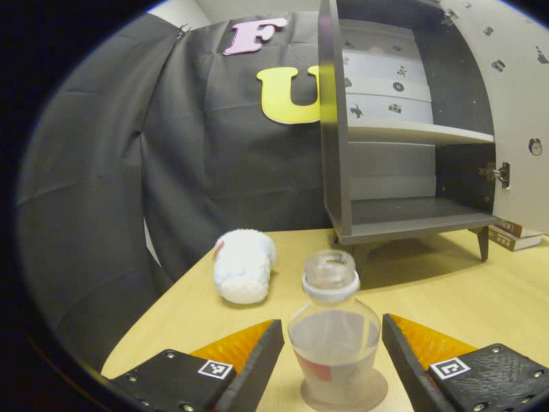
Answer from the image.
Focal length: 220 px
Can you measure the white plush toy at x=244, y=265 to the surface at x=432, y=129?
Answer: roughly 448 millimeters
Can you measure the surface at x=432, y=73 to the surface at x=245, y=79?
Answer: roughly 718 millimeters
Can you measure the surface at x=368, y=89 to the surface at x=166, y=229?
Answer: roughly 966 millimeters
